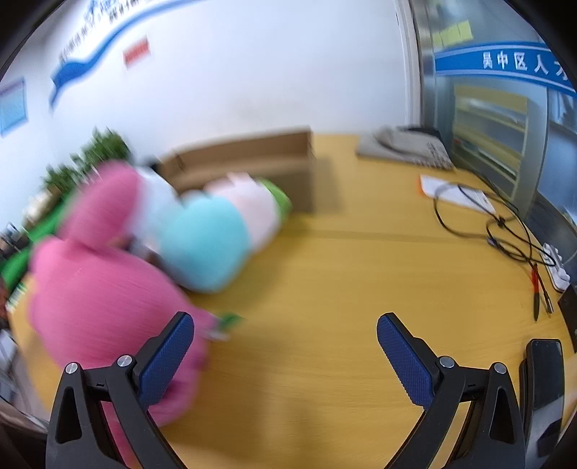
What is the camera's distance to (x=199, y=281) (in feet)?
0.71

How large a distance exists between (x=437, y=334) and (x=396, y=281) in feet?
0.27

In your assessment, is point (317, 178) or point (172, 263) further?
point (317, 178)

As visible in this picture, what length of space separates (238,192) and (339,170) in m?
0.34

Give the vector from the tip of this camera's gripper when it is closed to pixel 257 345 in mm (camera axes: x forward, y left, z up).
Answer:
(69, 28, -56)

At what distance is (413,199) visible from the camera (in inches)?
14.49

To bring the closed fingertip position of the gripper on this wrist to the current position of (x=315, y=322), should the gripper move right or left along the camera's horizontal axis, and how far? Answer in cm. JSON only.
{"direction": "right", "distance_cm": 2.8}

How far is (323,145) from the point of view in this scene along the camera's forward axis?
721 mm

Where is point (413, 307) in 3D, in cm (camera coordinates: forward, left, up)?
(20.3, -13.6, -6.2)

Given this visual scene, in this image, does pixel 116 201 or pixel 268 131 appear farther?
pixel 268 131

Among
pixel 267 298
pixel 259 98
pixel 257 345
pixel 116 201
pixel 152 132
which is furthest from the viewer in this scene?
pixel 152 132

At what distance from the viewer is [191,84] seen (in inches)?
31.99

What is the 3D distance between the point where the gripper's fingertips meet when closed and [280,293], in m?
0.12

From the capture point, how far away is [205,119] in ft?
3.07

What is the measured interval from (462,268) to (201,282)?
0.32m

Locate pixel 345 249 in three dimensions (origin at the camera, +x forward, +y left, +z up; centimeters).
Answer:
(28.7, -7.9, 0.0)

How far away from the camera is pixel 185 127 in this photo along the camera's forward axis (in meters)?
0.98

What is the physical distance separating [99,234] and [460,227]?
450 mm

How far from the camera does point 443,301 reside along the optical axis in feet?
0.65

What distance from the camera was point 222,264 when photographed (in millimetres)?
224

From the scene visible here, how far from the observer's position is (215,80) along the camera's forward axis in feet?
2.60

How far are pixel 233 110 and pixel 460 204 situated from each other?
99.4cm

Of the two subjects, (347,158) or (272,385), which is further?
(347,158)

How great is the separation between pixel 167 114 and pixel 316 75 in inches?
32.28

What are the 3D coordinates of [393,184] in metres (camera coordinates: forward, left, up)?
(0.424, -0.233, 0.138)

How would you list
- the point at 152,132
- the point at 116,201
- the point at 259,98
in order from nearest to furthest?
the point at 116,201 → the point at 259,98 → the point at 152,132

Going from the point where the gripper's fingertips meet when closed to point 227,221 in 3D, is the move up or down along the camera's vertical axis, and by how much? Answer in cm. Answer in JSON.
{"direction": "up", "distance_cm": 6.5}
